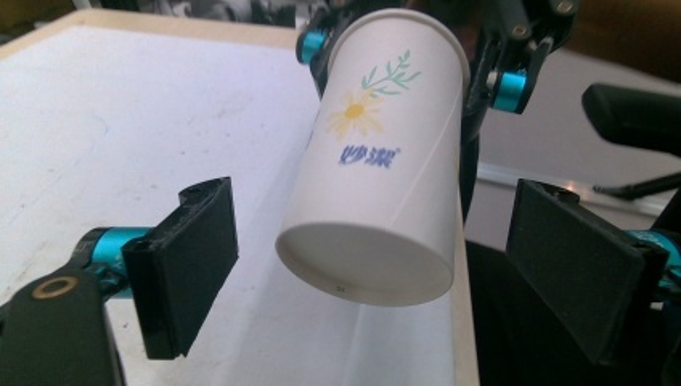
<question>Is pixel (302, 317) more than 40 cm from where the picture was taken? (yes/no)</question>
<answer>No</answer>
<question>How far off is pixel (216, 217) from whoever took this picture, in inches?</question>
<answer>About 3.4 in.</answer>
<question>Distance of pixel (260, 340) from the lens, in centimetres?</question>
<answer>Close to 19.2 cm.</answer>
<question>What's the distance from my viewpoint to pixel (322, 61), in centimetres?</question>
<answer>16.2 cm from the camera.</answer>
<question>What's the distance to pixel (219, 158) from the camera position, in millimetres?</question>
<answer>297 mm or so.</answer>
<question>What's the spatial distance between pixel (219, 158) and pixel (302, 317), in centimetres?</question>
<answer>Roughly 16.1 cm.</answer>
